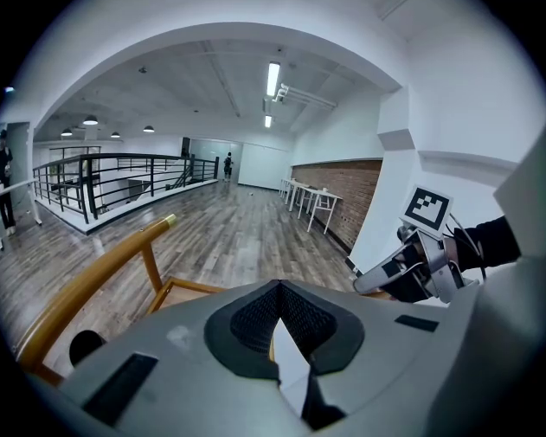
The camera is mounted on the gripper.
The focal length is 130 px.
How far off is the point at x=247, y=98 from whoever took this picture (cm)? 338.3
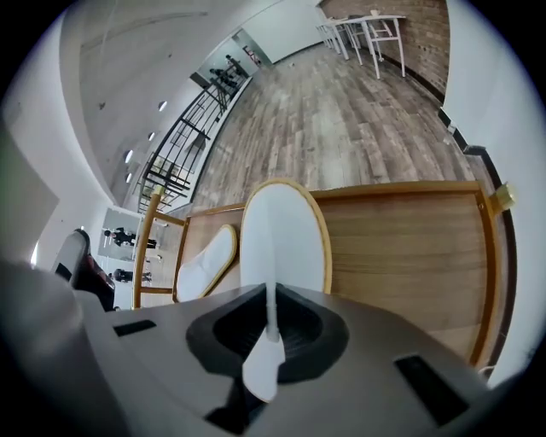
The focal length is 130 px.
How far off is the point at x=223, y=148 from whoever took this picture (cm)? 215.2
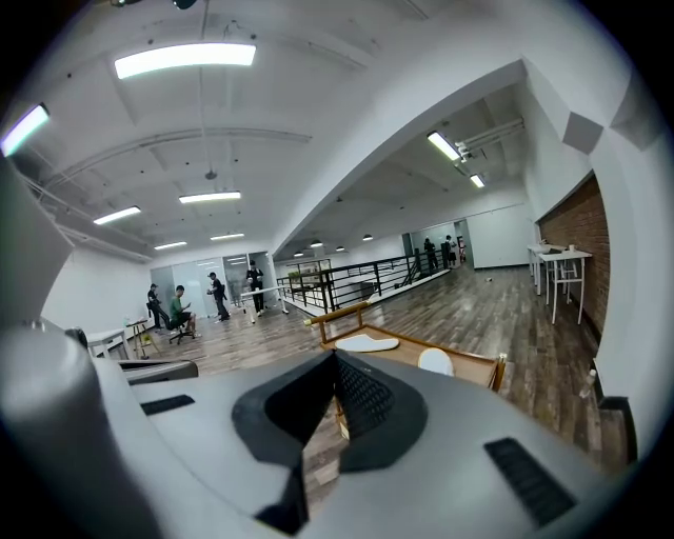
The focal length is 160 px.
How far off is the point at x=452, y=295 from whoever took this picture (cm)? 299.9
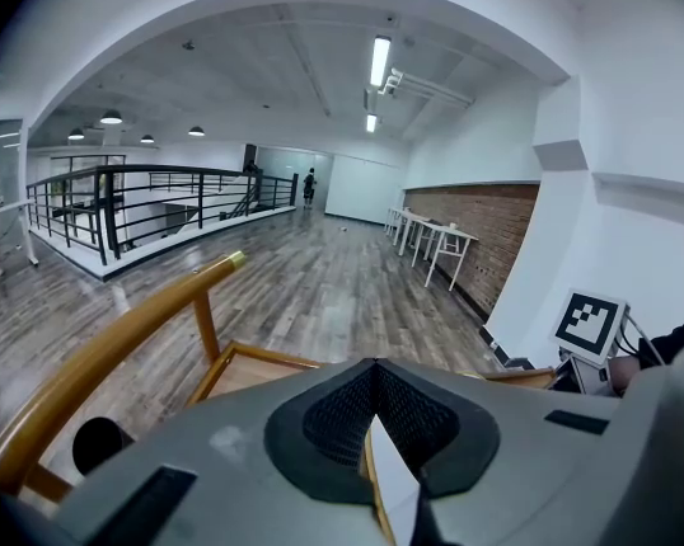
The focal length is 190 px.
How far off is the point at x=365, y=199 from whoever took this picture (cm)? 544.1
